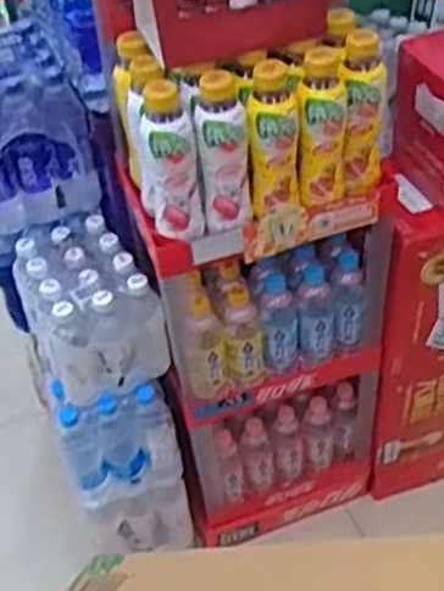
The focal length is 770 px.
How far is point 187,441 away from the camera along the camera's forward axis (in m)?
1.277

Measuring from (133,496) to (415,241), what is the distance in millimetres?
636

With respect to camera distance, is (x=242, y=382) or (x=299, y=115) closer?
(x=299, y=115)

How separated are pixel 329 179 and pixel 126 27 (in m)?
0.326

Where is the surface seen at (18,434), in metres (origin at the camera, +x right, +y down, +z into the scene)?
(-0.439, 0.302, 1.672)

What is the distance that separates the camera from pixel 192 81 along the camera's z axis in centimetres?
95.4

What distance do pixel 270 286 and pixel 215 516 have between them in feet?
1.674

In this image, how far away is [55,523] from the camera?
167.7cm

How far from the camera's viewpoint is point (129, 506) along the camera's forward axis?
133.5cm

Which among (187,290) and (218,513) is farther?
(218,513)

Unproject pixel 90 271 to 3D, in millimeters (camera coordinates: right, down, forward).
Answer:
(-192, -35, 1140)

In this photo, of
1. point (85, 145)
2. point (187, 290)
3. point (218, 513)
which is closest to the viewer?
point (187, 290)

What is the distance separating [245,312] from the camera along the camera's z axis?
1.141 meters

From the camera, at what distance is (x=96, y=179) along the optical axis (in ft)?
4.082

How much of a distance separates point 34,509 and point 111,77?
102.6 centimetres

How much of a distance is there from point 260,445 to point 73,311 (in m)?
0.462

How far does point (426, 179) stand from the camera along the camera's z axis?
3.843 feet

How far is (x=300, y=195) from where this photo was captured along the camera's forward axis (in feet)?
3.330

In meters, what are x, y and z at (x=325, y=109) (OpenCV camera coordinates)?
(0.127, -0.228, 0.949)

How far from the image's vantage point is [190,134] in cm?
92.3

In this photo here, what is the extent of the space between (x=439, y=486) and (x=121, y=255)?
2.866 ft

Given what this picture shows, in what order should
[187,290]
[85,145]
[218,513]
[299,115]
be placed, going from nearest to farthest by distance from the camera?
[299,115] < [187,290] < [85,145] < [218,513]

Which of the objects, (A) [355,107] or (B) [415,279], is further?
(B) [415,279]
